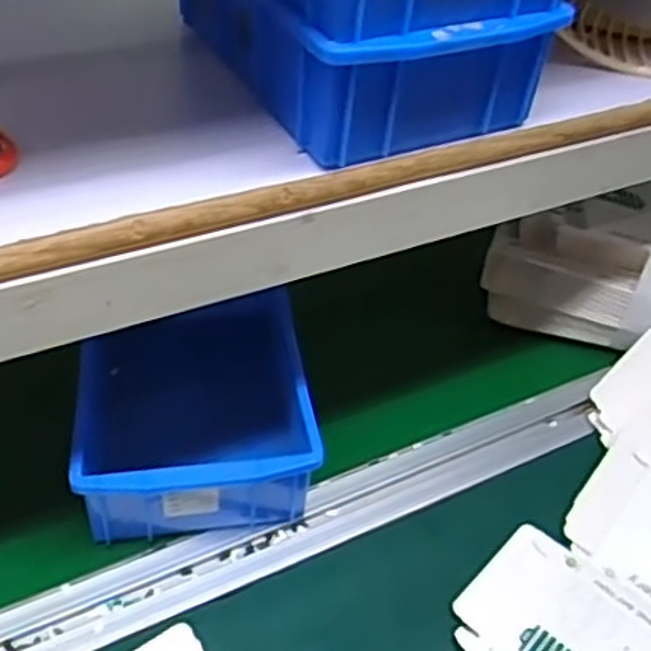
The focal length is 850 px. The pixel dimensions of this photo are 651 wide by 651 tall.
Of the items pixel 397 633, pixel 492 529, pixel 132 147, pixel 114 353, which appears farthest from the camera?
pixel 114 353

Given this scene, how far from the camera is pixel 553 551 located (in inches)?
19.64

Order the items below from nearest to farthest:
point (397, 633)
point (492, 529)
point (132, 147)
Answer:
point (132, 147), point (397, 633), point (492, 529)

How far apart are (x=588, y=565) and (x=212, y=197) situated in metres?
0.310

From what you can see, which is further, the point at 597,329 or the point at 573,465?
the point at 597,329

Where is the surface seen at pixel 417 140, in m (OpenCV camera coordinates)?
(0.043, -0.087, 0.389)

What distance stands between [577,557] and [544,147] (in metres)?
0.237

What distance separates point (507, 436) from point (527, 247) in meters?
0.142

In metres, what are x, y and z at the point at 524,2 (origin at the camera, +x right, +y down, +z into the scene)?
(0.087, -0.142, 0.357)

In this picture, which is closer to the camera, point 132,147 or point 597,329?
point 132,147

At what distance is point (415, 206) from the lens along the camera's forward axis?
411mm

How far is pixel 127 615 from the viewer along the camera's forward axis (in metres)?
0.463

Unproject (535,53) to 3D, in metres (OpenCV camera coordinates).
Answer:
(0.099, -0.129, 0.387)

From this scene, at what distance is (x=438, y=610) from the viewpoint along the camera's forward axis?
47.5cm

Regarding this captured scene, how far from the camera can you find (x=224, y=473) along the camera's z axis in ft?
1.480

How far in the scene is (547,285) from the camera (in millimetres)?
614

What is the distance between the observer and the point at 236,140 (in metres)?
0.391

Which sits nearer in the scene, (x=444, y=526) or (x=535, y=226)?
(x=444, y=526)

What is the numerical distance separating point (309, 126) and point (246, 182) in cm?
4.0

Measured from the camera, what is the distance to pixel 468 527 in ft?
1.677

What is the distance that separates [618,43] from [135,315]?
0.334 m

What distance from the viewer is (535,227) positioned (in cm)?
62.6

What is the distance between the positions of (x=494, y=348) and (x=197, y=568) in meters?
0.322
